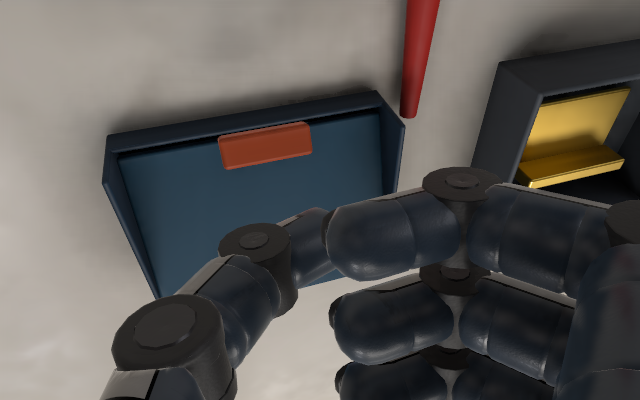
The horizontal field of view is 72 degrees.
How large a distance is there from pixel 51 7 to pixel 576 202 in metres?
0.200

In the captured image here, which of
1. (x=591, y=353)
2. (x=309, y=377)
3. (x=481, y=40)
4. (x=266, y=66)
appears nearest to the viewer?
(x=591, y=353)

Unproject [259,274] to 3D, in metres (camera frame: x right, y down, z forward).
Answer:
(-0.015, 0.018, 0.107)

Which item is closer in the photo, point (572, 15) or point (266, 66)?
point (266, 66)

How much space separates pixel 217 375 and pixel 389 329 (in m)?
0.037

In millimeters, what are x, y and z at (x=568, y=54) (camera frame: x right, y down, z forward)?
(151, -88, 266)

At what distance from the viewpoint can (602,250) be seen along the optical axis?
0.071 metres

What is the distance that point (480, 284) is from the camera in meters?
0.095

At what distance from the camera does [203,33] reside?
20.2 centimetres

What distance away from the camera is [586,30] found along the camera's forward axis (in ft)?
0.871

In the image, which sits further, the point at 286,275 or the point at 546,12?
the point at 546,12

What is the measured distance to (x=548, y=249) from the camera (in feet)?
0.246

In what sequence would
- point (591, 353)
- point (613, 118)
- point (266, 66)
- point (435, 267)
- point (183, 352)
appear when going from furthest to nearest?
1. point (613, 118)
2. point (266, 66)
3. point (435, 267)
4. point (183, 352)
5. point (591, 353)

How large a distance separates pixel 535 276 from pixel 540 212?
0.012 metres

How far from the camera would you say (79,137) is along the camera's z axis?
8.54 inches

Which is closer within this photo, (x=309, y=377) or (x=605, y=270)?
(x=605, y=270)

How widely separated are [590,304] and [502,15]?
0.736ft

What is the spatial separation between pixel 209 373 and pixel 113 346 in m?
0.019

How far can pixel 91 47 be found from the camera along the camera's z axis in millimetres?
192

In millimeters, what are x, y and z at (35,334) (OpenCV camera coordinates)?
(-194, 92, 298)

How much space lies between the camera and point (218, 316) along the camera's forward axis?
0.091m

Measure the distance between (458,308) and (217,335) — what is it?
5.1 cm

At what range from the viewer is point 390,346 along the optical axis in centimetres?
9.2
